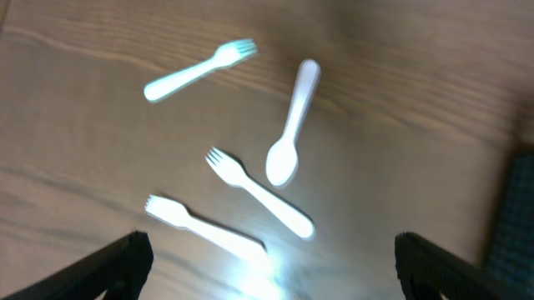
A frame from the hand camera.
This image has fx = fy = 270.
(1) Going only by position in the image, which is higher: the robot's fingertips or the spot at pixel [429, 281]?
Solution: the robot's fingertips
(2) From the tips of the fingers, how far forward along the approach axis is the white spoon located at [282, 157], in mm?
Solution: 231 millimeters
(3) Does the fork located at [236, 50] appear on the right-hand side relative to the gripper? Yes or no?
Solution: no
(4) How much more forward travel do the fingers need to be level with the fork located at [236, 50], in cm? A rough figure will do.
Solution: 31 centimeters
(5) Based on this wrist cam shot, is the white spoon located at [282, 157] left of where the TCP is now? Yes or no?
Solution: no
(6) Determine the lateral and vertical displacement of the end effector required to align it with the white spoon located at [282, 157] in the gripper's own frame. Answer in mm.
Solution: right: 17 millimeters; down: 86 millimeters
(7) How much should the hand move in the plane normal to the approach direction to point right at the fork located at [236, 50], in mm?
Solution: left: 42 millimeters; up: 34 millimeters
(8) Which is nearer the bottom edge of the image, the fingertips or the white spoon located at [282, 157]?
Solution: the fingertips
